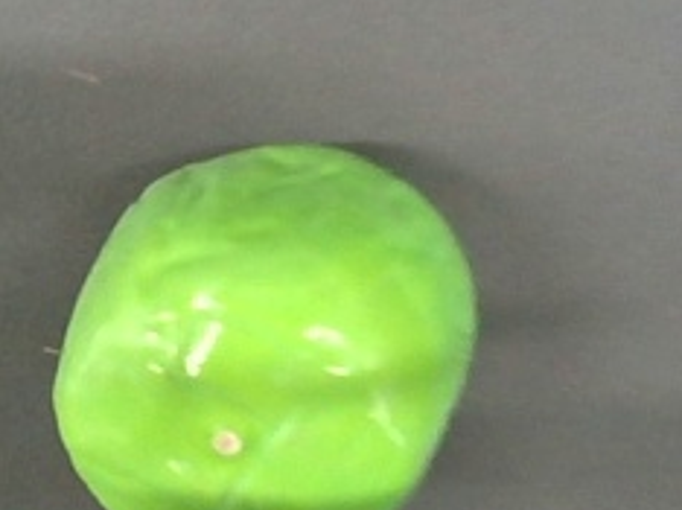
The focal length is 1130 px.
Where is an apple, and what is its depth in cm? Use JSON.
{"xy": [269, 357], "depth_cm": 16.9}
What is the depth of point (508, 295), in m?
0.239
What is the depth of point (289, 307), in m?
0.170
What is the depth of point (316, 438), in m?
0.172
